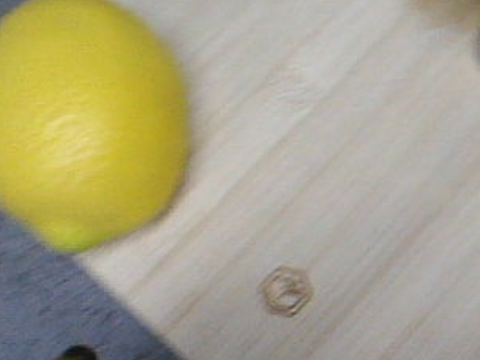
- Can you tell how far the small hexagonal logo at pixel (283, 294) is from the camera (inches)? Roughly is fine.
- About 10 in
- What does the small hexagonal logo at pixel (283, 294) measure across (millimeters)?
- About 17 mm
